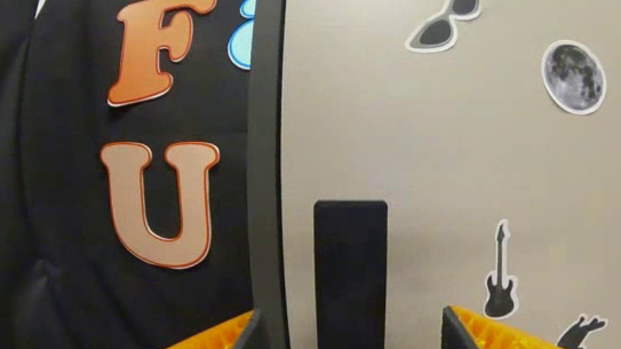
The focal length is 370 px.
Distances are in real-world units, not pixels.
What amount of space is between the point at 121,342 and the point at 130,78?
2.343ft

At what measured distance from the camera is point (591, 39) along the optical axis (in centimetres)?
15.7

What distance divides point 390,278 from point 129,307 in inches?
31.07

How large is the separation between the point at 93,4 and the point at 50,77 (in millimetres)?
249

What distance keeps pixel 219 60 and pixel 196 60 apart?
0.053 metres

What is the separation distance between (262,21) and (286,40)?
0.059ft

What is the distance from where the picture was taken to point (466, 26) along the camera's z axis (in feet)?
0.542

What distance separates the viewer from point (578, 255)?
159mm

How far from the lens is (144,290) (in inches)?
28.80

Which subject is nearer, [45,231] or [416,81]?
[416,81]

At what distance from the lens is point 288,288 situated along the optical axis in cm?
17.1

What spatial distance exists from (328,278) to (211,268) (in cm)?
59.3

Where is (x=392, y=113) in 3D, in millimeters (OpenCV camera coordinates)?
(38, -32, 169)

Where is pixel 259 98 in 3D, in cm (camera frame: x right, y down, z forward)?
(-2.5, -4.0, 17.2)

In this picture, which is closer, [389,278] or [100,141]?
[389,278]

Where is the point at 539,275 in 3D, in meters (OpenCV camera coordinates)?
(0.116, 0.062, 0.162)

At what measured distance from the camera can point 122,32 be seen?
0.762 m

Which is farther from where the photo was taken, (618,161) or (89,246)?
(89,246)

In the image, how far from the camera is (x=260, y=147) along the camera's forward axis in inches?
6.77

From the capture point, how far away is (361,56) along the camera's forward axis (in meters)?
0.170

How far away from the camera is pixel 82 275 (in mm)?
751
